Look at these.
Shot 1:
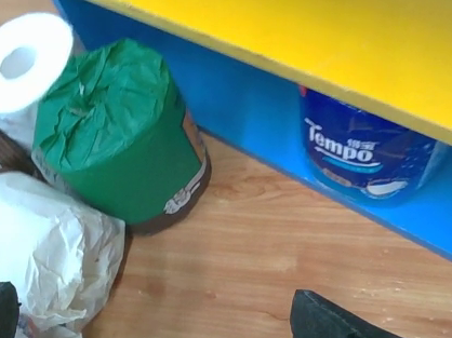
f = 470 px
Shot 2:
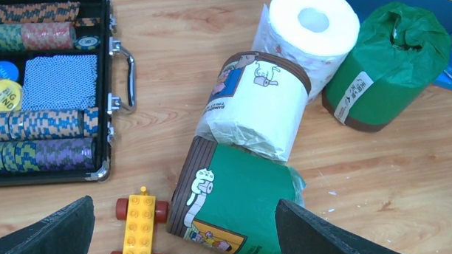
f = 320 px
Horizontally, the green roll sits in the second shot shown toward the right.
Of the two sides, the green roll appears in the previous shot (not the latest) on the left.
